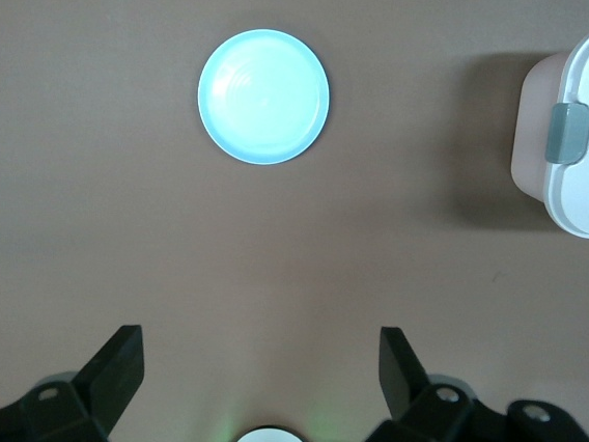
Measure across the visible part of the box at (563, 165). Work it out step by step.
True size ≈ 20.4 cm
Endpoints: (563, 53), (563, 227)
Size in the image = 227 - 53 = 174 px
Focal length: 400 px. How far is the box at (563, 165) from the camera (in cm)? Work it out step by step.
Distance = focal length · true size / size in the image = 400 · 20.4 / 174 = 46.9 cm
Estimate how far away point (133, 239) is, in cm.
63.8
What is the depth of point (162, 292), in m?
0.656
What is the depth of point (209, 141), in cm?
60.0
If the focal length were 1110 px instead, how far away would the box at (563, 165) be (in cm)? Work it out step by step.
Distance = focal length · true size / size in the image = 1110 · 20.4 / 174 = 130.1 cm
